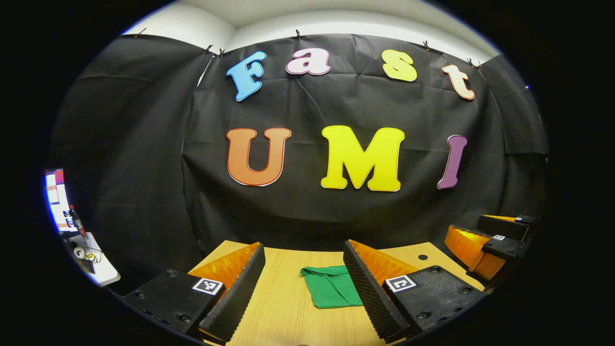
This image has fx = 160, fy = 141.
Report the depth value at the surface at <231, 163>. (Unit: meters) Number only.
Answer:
0.597
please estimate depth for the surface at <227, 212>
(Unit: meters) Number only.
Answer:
0.610
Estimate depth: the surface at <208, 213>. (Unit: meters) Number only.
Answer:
0.612
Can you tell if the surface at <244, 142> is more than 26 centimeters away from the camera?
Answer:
yes
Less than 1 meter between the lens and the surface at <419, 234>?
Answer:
yes
